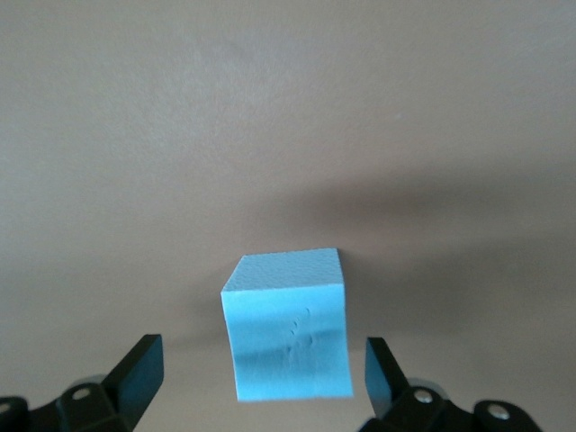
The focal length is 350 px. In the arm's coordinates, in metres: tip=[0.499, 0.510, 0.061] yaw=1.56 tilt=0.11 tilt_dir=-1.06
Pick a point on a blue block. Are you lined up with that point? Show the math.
Blue block: pixel (283, 299)
Going straight down, the gripper lands at: (267, 344)
Gap right in the image ≈ 0.009 m
Gap up in the image ≈ 0.025 m
Image right, in the arm's axes = (cos(yaw), sin(yaw)) = (cos(1.56), sin(1.56)) = (0.011, 1.000)
Image up, in the arm's axes = (-sin(yaw), cos(yaw)) = (-1.000, 0.011)
Move = gap right × image right + gap up × image up = 0.009 × (0.011, 1.000) + 0.025 × (-1.000, 0.011) = (-0.025, 0.009) m
New position = tip + move = (0.499, 0.510) + (-0.025, 0.009) = (0.474, 0.519) m
Distance to move = √((-0.025)² + 0.009²) = 0.027 m
Lined up (within 0.02 m)? 0.027 ≥ 0.02, so no
